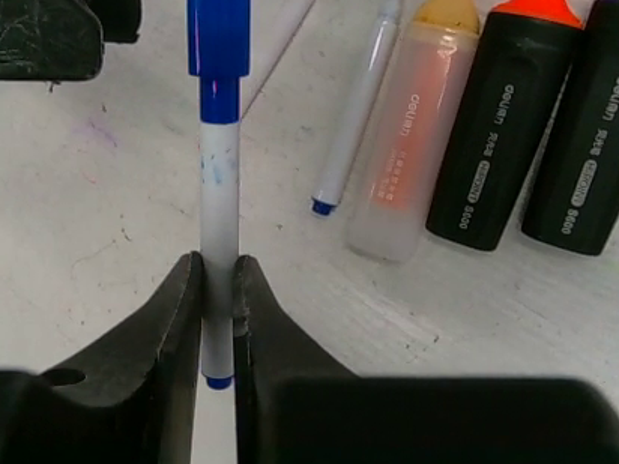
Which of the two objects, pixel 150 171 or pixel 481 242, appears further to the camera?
pixel 150 171

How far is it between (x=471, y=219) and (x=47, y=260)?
0.196m

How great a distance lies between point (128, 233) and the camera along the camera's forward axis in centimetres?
25.6

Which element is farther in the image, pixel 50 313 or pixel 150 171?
pixel 50 313

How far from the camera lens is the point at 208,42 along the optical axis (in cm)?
11.6

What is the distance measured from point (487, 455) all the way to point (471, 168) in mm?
168

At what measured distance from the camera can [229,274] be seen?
0.142m

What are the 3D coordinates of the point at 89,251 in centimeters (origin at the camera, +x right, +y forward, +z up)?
(-10.2, 26.5, -0.9)

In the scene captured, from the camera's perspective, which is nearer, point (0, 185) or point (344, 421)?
point (344, 421)

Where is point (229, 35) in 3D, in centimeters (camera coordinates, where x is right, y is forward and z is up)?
(-1.6, 11.6, 4.0)

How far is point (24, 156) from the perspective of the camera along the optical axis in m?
0.270

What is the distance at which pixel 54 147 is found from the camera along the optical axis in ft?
0.864

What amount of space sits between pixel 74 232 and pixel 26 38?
0.171m

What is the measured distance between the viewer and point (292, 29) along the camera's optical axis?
0.710ft

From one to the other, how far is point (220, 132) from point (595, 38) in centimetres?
11.9

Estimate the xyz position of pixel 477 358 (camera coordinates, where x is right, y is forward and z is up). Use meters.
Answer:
(0.058, 0.215, -0.044)

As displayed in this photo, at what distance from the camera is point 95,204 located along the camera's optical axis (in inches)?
10.24

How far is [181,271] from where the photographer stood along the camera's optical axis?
13.0 cm

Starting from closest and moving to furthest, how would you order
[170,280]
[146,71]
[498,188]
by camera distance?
[170,280], [498,188], [146,71]

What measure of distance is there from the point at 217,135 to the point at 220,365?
0.060 meters

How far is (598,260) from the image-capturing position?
19.8 cm

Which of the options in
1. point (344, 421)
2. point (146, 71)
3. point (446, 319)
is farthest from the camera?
point (146, 71)
